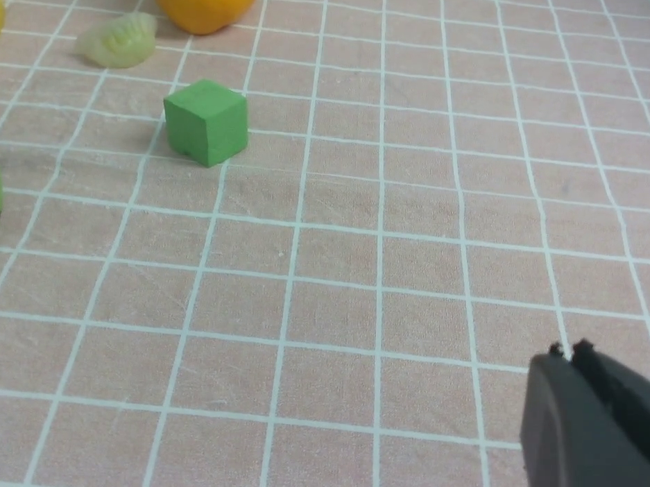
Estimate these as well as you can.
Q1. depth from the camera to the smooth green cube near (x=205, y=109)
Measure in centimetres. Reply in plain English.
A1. The distance between the lens and the smooth green cube near (x=205, y=109) is 35.5 cm.

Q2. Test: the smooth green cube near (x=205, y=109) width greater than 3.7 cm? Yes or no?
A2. Yes.

